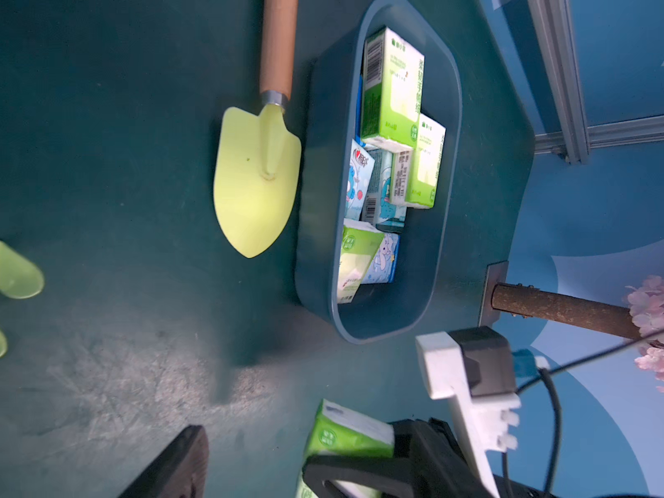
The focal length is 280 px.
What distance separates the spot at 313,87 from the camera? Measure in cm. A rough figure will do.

24 centimetres.

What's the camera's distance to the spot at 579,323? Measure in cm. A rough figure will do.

59 centimetres.

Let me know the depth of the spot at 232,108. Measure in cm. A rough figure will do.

19 centimetres.

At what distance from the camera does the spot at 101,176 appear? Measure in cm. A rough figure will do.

15 centimetres.

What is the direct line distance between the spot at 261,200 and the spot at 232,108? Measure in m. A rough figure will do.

0.06 metres.

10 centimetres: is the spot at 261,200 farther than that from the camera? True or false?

True.

